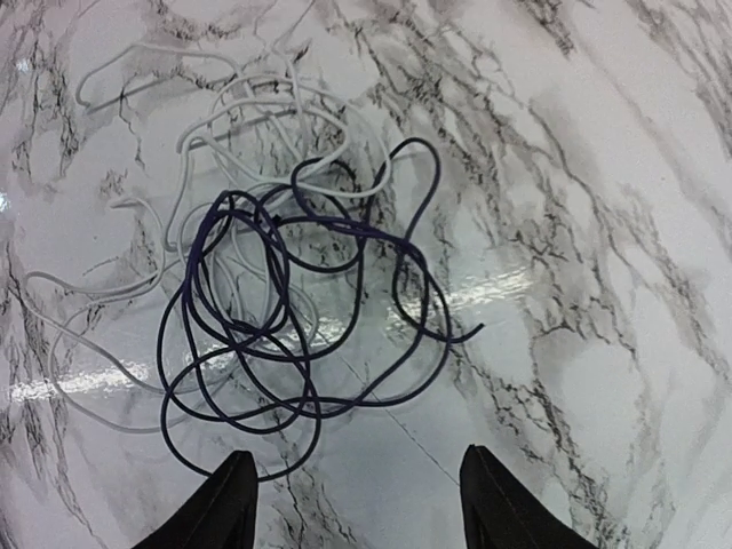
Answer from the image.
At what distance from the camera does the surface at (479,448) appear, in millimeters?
89mm

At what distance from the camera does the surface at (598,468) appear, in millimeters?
138mm

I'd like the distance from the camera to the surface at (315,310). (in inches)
5.9in

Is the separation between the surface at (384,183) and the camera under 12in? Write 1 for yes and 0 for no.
1

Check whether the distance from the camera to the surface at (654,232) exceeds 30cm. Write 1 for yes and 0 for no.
0

